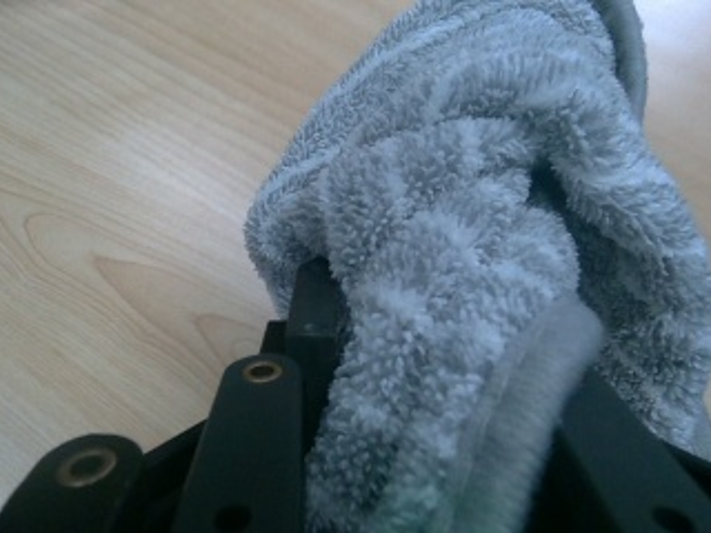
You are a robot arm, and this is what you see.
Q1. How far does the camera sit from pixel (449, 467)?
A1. 6.4 cm

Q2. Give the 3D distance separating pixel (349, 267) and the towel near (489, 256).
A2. 2.4 cm

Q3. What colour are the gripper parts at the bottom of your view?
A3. The gripper parts are black.

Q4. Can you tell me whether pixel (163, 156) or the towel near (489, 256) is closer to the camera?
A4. the towel near (489, 256)

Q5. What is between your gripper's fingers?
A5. A fluffy cloth is between my gripper's fingers.

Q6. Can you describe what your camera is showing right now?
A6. My black gripper is holding a bunched-up, fluffy grey cloth above a light wood-grain surface.

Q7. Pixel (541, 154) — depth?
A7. 8.3 cm

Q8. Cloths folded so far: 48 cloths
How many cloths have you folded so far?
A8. 48 cloths.

